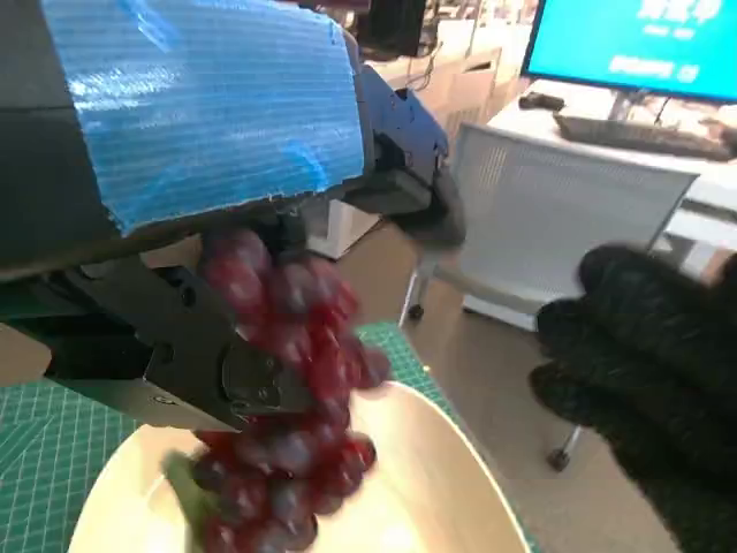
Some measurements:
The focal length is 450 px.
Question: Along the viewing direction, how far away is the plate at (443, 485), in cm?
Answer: Roughly 31 cm.

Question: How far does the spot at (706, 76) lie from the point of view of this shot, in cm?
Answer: Roughly 114 cm.

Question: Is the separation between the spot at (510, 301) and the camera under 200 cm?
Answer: Yes.

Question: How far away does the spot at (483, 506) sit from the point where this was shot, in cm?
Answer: Roughly 28 cm.

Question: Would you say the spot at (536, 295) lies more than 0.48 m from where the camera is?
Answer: Yes.

